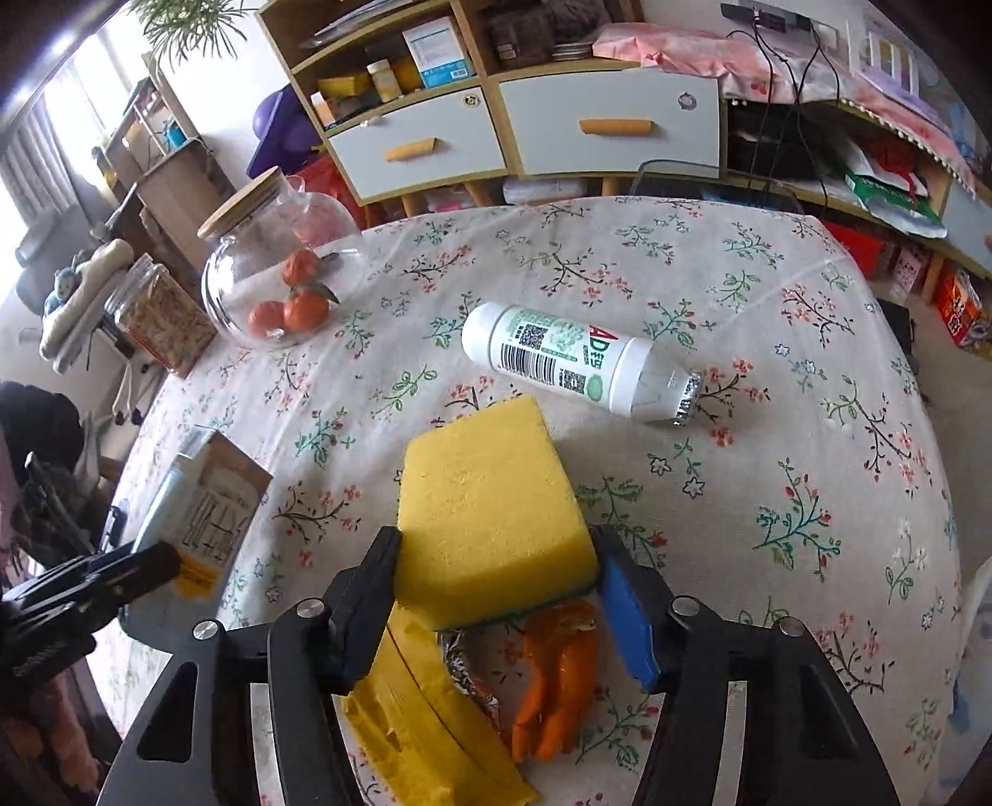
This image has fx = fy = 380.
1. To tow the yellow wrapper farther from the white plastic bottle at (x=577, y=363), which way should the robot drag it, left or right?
left
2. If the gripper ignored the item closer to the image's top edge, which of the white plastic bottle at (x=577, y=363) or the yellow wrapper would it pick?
the yellow wrapper
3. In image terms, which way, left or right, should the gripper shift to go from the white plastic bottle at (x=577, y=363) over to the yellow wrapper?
left
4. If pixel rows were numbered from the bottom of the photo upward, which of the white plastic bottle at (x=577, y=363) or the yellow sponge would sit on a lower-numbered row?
the yellow sponge
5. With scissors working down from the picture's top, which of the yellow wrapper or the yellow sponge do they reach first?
the yellow sponge
